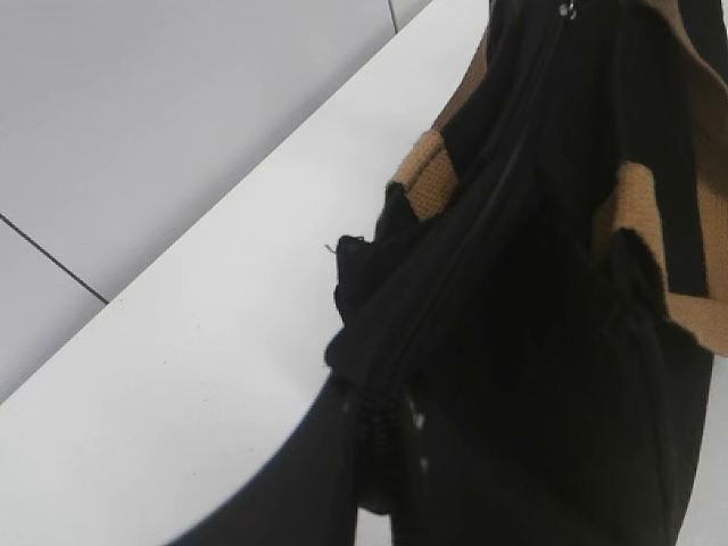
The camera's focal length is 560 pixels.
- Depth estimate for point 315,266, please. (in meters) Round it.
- 0.36 meters
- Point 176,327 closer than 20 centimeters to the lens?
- No
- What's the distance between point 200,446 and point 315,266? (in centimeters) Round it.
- 13 centimeters
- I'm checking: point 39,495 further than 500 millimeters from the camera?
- No
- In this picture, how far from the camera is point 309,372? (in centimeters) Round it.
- 32 centimeters
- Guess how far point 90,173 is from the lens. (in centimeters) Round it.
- 41 centimeters
